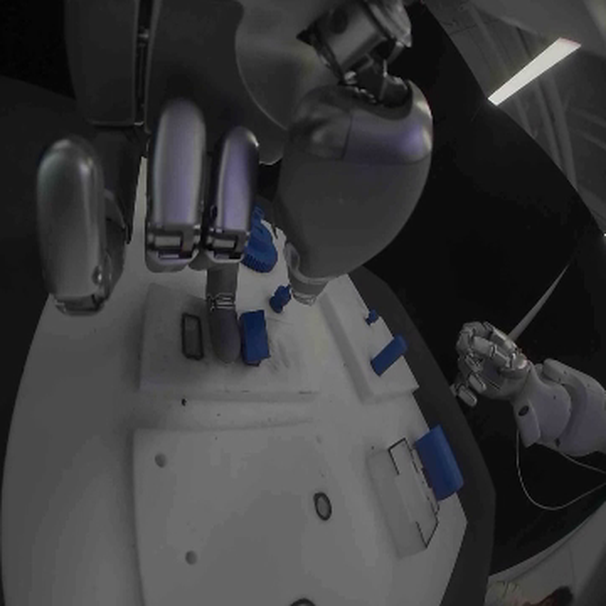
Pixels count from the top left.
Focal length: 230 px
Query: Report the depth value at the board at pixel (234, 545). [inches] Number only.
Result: 2.6
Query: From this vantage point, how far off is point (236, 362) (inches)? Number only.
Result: 4.8
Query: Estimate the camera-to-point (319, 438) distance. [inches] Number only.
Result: 5.2
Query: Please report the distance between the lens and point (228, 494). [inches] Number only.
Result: 3.1
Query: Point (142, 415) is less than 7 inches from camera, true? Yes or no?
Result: Yes
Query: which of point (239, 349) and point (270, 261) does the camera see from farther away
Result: point (270, 261)
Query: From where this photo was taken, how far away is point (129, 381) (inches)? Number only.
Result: 3.1
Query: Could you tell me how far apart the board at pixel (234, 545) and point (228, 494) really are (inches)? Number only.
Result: 0.7
